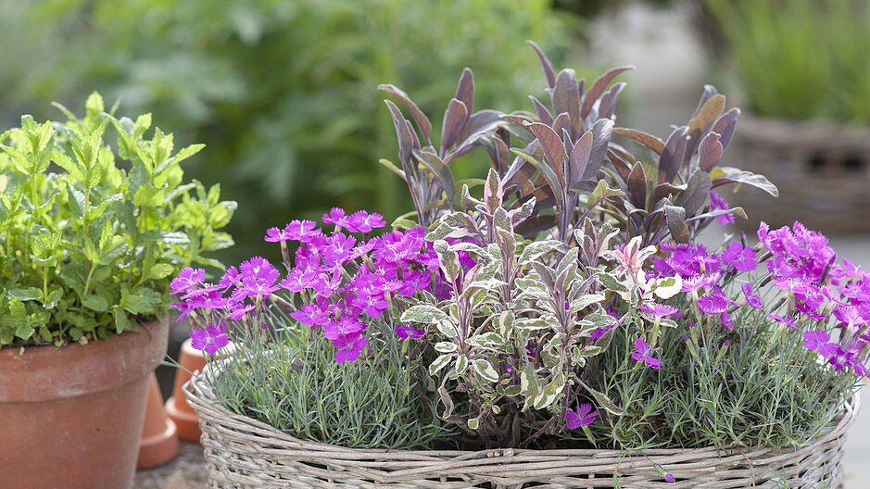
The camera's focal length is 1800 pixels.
what length is the basket rim at (x=485, y=456)
Answer:
Roughly 1.3 ft at its longest.
